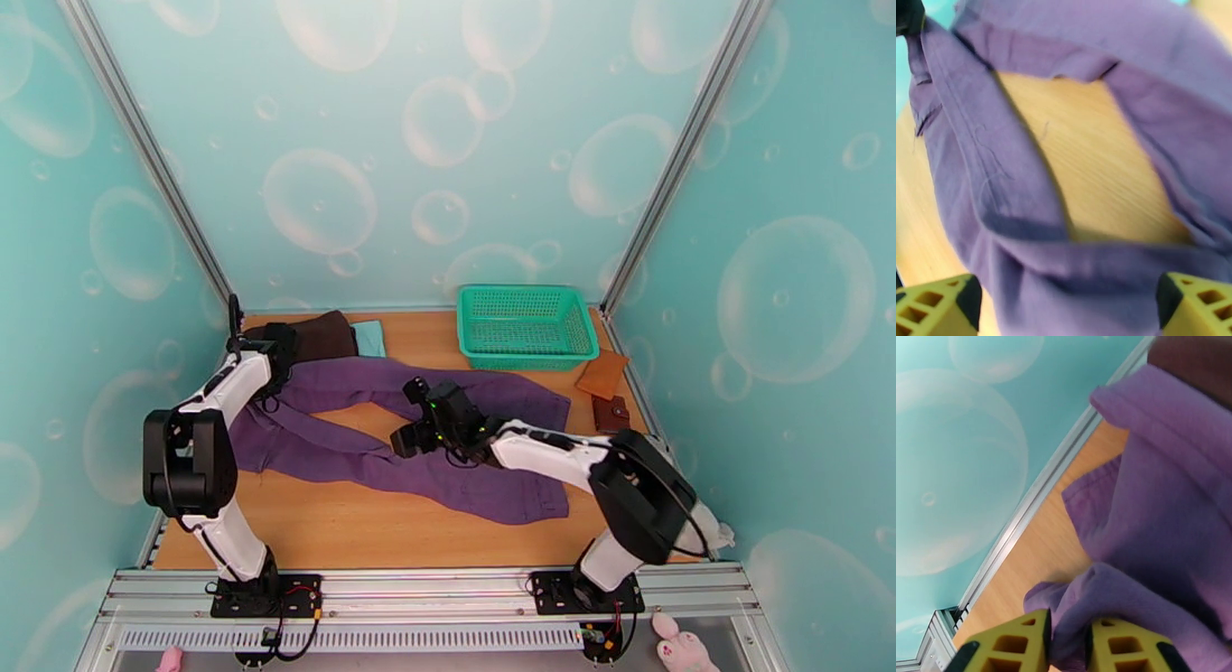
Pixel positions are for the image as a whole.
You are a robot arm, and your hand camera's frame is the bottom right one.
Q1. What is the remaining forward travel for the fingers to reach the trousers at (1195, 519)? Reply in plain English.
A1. The along-axis distance from the fingertips to the trousers at (1195, 519) works out to 4.2 cm.

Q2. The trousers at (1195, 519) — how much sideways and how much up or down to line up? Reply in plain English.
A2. You point straight at the trousers at (1195, 519) after moving 6.9 cm to the right and 2.4 cm up.

